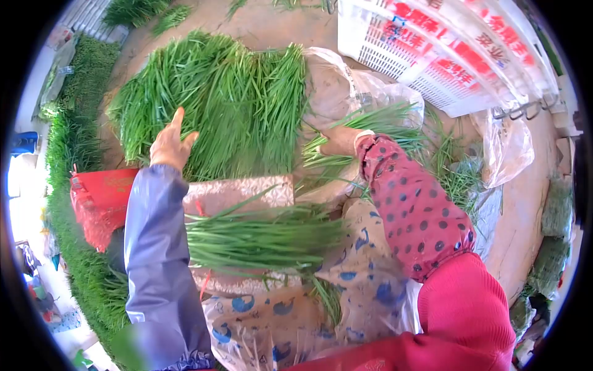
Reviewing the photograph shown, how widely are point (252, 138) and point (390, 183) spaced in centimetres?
47.6

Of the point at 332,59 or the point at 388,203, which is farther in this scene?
the point at 332,59

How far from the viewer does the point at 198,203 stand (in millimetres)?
441

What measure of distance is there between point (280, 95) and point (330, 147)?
0.307 meters

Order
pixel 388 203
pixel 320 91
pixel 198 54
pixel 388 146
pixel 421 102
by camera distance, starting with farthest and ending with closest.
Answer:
1. pixel 320 91
2. pixel 421 102
3. pixel 198 54
4. pixel 388 146
5. pixel 388 203

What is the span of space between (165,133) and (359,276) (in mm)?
428

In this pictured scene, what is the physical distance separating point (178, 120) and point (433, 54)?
665 millimetres

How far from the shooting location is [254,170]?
2.031 feet

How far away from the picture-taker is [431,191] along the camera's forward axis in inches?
8.13

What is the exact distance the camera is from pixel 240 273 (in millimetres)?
430

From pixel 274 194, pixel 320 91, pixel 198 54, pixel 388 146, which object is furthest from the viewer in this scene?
pixel 320 91

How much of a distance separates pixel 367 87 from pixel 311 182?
0.411 metres

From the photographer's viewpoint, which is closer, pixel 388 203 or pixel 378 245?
pixel 388 203

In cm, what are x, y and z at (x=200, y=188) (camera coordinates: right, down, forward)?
(-25.1, 2.0, 44.1)

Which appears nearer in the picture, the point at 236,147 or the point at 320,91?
the point at 236,147

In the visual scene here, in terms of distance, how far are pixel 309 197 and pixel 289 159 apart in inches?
5.67

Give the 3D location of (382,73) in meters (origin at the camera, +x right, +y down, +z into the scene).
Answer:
(0.333, -0.426, 0.610)

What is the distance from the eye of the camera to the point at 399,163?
0.871 ft

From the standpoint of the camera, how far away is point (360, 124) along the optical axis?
0.607m

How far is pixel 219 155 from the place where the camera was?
0.577 m

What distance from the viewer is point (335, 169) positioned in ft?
2.137

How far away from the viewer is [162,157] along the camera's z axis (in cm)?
26.1

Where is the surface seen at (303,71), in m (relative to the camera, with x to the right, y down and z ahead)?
(0.019, -0.416, 0.634)
